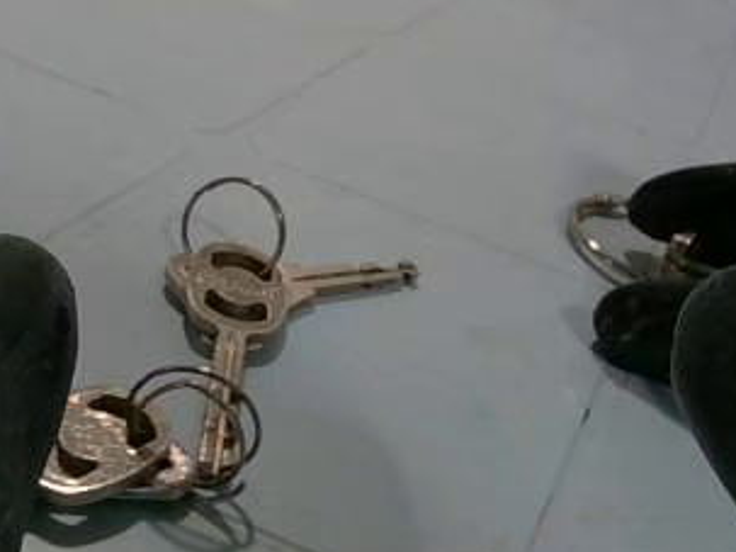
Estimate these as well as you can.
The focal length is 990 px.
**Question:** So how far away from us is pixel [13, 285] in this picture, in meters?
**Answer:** 0.087

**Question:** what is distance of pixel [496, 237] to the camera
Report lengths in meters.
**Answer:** 0.258

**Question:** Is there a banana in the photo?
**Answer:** No, there is no banana in the photo.

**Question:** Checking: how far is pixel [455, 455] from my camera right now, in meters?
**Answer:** 0.188

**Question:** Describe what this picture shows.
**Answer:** Some metal items with thin rings lie on a pale tiled surface, with dark gripper fingers at the left and right edges.

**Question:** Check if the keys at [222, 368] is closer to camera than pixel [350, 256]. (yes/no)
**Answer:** Yes

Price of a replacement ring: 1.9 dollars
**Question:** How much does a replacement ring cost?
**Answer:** 1.9 dollars

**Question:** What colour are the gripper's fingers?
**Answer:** Black

